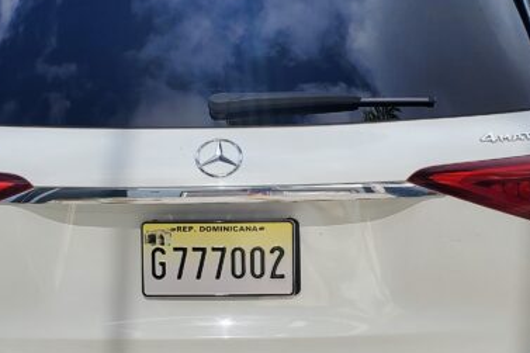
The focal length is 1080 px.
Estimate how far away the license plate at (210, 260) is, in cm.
217.0
